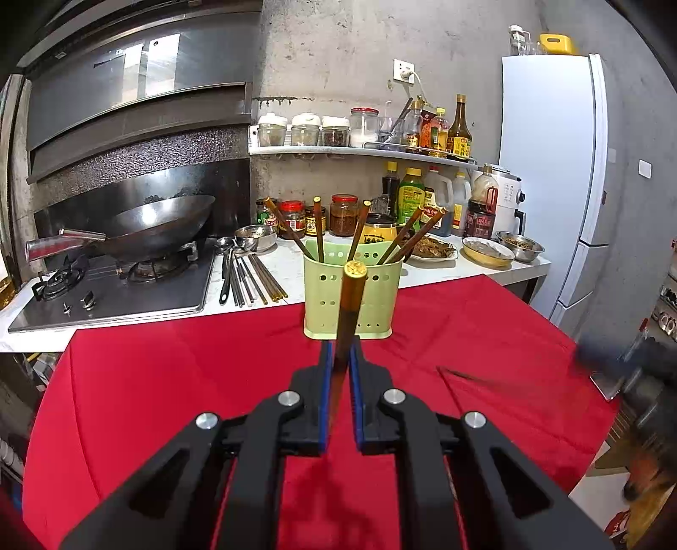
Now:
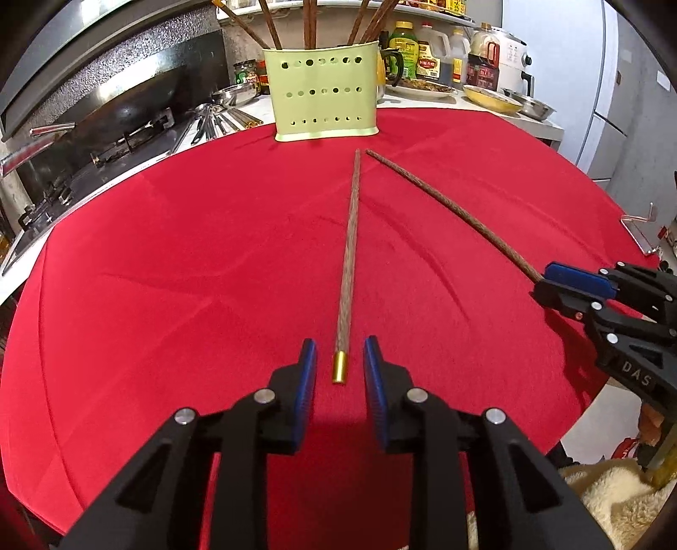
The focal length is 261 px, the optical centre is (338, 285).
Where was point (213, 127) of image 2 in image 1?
[238, 281]
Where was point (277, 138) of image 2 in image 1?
[308, 334]
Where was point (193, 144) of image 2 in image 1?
[221, 304]
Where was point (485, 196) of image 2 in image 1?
[471, 407]
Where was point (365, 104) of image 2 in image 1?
[385, 314]
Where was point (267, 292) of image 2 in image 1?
[322, 500]
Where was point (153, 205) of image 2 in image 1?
[199, 386]
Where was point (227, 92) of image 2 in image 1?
[250, 235]
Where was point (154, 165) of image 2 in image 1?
[184, 319]
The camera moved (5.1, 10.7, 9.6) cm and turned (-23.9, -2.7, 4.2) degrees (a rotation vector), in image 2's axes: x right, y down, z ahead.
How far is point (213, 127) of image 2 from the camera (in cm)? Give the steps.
In image 1: (238, 281)
Lens distortion: too large to triangulate
Depth by eye ≈ 41.2 cm
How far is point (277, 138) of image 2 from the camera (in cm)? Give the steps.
In image 1: (308, 334)
Lens distortion: too large to triangulate
Depth by eye ≈ 30.6 cm
